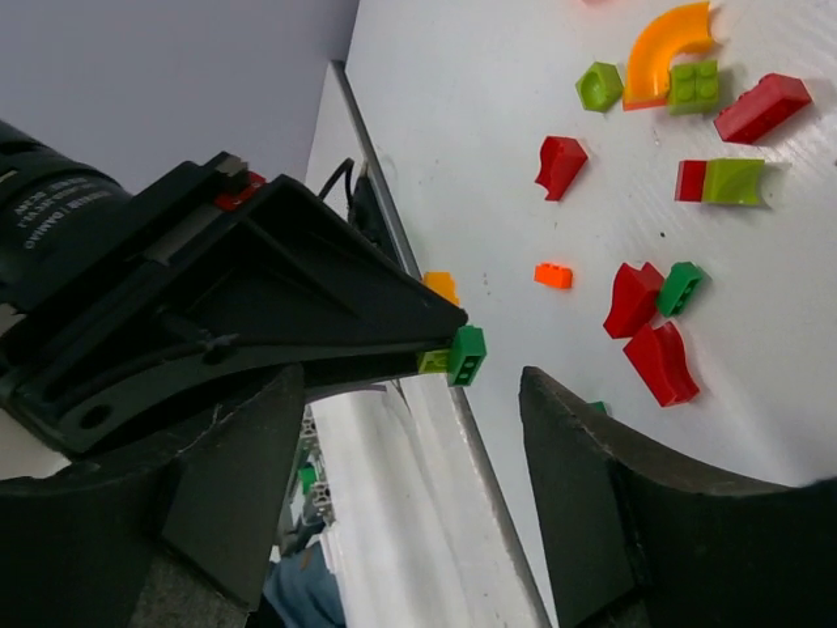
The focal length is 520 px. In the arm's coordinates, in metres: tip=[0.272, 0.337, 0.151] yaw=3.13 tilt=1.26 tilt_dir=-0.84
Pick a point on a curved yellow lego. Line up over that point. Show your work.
Curved yellow lego: pixel (678, 32)
Spot straight below the gripper: (723, 343)
Error right in the picture ≈ -0.014 m
Error up in the picture ≈ 0.123 m
Picture right, in the arm's axes = (cos(yaw), sin(yaw)) = (cos(3.13), sin(3.13)) = (-1.000, 0.012)
Picture up, in the arm's axes = (-sin(yaw), cos(yaw)) = (-0.012, -1.000)
Move = error right × picture right + error up × picture up = -0.014 × (-1.000, 0.012) + 0.123 × (-0.012, -1.000) = (0.013, -0.123) m
New position = tip + move = (0.272, 0.337) + (0.013, -0.123) = (0.285, 0.214) m
Distance to move = √(0.013² + (-0.123)²) = 0.124 m
Lined up to begin with (within 0.02 m)? 0.124 ≥ 0.02, so no
